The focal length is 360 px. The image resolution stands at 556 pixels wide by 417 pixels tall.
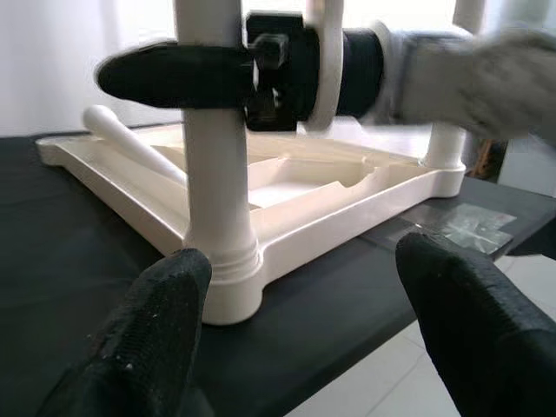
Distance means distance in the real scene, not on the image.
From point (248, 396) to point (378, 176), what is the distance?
0.946ft

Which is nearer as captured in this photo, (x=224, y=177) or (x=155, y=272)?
(x=155, y=272)

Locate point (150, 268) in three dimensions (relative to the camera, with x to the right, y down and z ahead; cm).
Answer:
(-3.0, 1.4, 8.4)

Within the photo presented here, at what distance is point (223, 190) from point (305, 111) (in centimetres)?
6.3

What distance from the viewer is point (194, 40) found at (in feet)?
0.56

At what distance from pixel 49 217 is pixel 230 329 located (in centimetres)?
26.9

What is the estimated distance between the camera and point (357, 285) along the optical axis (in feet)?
0.94

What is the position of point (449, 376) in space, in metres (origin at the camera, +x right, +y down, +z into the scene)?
(0.036, 0.035, 0.074)

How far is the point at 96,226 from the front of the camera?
1.195 feet

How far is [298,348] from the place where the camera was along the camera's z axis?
226 mm

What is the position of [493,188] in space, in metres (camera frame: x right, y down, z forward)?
(0.306, -0.032, 0.497)

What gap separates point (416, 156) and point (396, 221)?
10.8cm

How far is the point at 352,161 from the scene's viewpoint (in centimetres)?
45.6

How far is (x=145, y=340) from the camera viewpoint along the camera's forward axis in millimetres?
64

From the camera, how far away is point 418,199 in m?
0.42

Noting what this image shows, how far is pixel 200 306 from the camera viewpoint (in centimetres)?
9.0

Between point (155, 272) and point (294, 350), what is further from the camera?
point (294, 350)

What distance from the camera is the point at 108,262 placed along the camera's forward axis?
0.994 feet

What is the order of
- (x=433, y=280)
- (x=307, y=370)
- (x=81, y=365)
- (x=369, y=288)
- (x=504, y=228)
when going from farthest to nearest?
1. (x=504, y=228)
2. (x=369, y=288)
3. (x=307, y=370)
4. (x=433, y=280)
5. (x=81, y=365)

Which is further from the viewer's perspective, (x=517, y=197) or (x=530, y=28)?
(x=517, y=197)

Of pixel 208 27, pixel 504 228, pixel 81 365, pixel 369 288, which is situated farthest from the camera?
pixel 504 228

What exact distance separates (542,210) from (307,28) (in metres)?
0.42

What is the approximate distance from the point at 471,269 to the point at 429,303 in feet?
0.05
